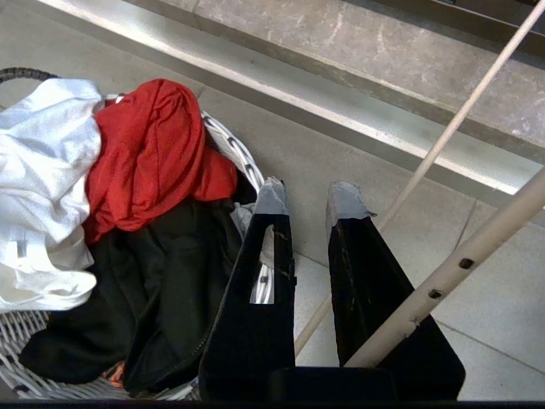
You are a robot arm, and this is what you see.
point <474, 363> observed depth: 62.8 centimeters
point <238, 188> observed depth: 48.5 centimeters
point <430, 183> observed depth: 69.2 centimeters
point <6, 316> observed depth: 43.8 centimeters
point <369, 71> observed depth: 45.7 centimeters
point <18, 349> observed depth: 42.0 centimeters
